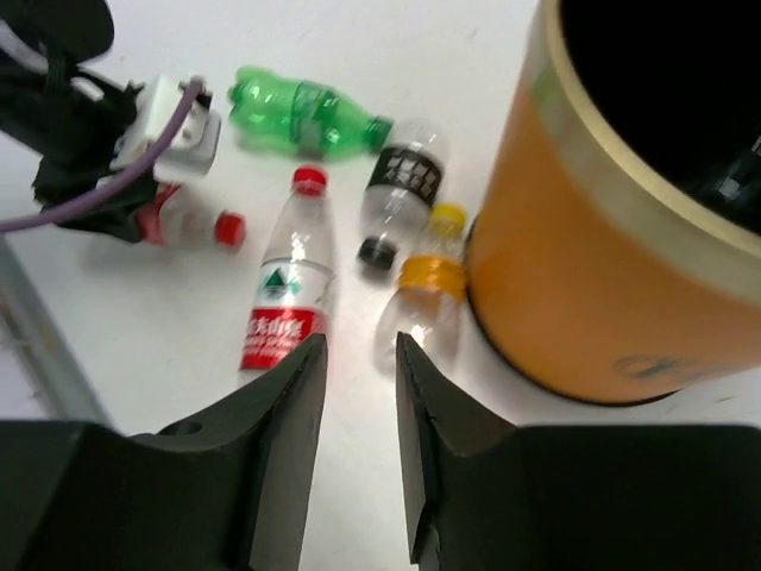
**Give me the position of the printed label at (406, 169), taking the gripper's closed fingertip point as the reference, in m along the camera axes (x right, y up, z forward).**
(0.028, 0.121, 0.248)

